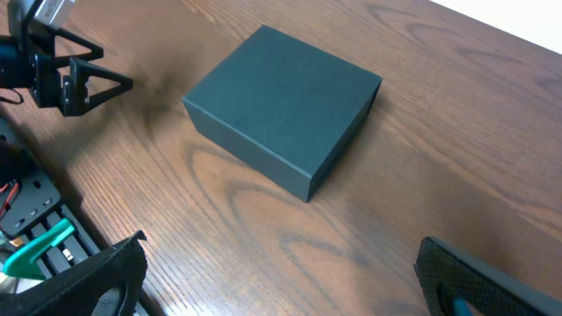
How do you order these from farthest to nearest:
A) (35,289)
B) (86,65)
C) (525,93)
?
(525,93)
(86,65)
(35,289)

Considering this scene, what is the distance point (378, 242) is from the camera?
35.6 cm

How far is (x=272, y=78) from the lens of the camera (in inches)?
15.03

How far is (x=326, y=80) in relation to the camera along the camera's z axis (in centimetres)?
37.8

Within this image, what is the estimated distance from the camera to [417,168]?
0.404 m

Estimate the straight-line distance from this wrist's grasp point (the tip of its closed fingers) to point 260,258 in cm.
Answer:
27.2

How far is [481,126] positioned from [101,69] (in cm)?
53.4

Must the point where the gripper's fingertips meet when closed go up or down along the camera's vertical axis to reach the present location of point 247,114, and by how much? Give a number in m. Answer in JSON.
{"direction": "up", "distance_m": 0.087}

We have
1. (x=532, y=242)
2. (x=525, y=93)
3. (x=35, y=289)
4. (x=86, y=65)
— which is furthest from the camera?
(x=525, y=93)

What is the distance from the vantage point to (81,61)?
0.314 metres

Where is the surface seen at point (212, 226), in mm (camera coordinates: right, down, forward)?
(-85, 90, 372)

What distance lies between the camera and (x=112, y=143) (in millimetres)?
438

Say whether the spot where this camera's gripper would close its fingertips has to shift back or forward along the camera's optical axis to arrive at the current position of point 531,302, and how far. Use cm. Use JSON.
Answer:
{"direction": "back", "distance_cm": 3.6}

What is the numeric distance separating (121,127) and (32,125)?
15.2cm

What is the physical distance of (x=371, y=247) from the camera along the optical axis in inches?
13.94

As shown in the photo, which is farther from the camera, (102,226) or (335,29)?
(335,29)

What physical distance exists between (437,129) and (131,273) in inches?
18.08

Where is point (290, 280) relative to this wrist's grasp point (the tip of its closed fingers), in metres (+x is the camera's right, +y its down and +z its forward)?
(0.014, 0.112, 0.243)

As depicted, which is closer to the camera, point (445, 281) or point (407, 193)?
point (445, 281)

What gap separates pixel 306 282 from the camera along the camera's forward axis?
1.105 ft

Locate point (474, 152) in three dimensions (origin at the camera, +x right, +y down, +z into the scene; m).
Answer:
(0.288, -0.006, 0.415)

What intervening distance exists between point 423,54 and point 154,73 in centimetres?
48.6

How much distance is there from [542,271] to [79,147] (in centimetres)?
64.6

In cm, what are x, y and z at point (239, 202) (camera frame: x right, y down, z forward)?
(-5.3, 6.2, 38.7)

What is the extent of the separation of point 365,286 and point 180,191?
0.879 feet

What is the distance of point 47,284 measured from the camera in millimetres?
64

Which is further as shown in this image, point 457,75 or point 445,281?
point 457,75
